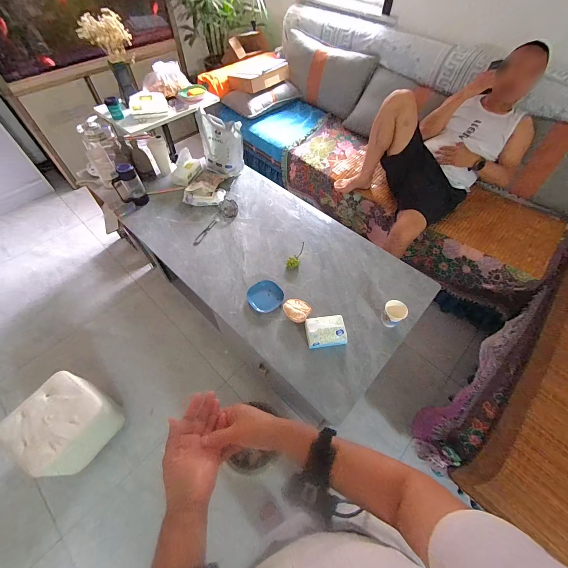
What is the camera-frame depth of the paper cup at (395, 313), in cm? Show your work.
Edge pixels: (392, 299), (392, 327)
True span parallel to the image plane ≈ 9.6 cm
Span in pixels = 327 - 299 = 28 px
Focal length ≈ 270 px
Distance = focal length × true span / span in pixels = 270 × 9.6 / 28 = 92.6 cm
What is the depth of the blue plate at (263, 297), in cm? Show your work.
Edge pixels: (246, 297), (284, 297)
True span parallel to the image plane ≈ 14.4 cm
Span in pixels = 284 - 246 = 38 px
Distance = focal length × true span / span in pixels = 270 × 14.4 / 38 = 102.3 cm
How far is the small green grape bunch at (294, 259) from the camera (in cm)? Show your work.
Edge pixels: (302, 241), (295, 269)
True span parallel to the image plane ≈ 12.2 cm
Span in pixels = √((302 - 295)² + (269 - 241)²) = 29 px
Distance = focal length × true span / span in pixels = 270 × 12.2 / 29 = 113.6 cm
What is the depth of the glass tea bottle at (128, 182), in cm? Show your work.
Edge pixels: (119, 164), (141, 206)
True span parallel to the image plane ≈ 22.2 cm
Span in pixels = √((141 - 119)² + (206 - 164)²) = 47 px
Distance = focal length × true span / span in pixels = 270 × 22.2 / 47 = 127.5 cm
